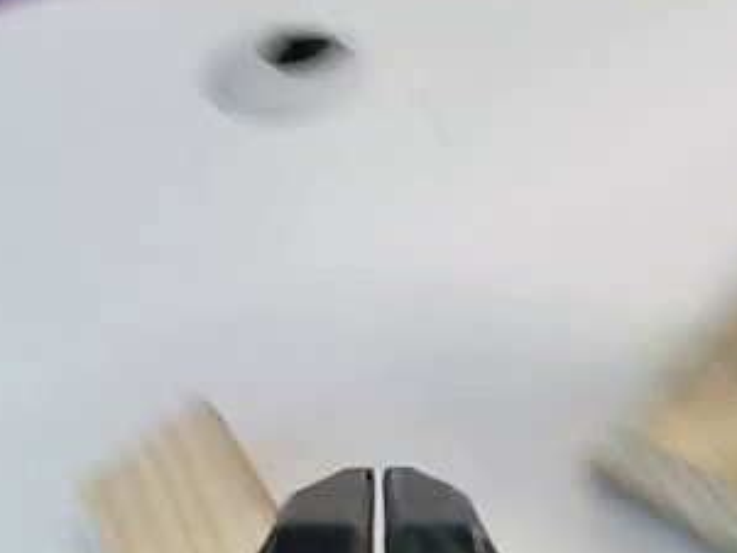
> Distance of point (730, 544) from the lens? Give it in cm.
15.3 cm
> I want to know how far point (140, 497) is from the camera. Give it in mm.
156 mm
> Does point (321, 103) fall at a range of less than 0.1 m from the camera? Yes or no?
No
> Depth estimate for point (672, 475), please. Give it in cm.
16.1 cm
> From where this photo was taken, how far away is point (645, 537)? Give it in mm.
161 mm
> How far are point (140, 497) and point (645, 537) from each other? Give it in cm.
11.4 cm
